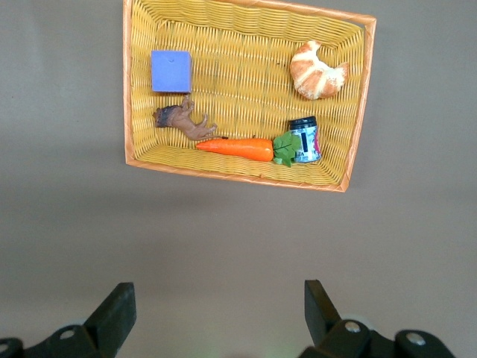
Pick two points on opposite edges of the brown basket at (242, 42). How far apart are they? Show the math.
Actual span ≈ 39.6 cm
Edge pixels: (124, 76), (365, 103)
Span in the image = √((365 − 124)² + (103 − 76)²) = 243 px
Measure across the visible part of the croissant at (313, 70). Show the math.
Actual span ≈ 9.6 cm
Edge pixels: (293, 56), (339, 89)
Span in the image = √((339 − 293)² + (89 − 56)²) = 57 px
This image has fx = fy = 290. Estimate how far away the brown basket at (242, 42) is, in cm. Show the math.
Distance from the camera = focal length × actual span / span in the image = 290 × 39.6 / 243 = 47.3 cm
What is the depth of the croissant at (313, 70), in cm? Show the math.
Distance from the camera = focal length × actual span / span in the image = 290 × 9.6 / 57 = 48.8 cm
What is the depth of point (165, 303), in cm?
62.3
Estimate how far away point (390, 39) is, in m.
0.513
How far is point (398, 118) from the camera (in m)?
0.544
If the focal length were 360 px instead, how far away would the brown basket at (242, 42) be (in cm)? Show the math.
Distance from the camera = focal length × actual span / span in the image = 360 × 39.6 / 243 = 58.7 cm
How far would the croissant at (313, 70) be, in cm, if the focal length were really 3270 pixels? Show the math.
Distance from the camera = focal length × actual span / span in the image = 3270 × 9.6 / 57 = 550.7 cm
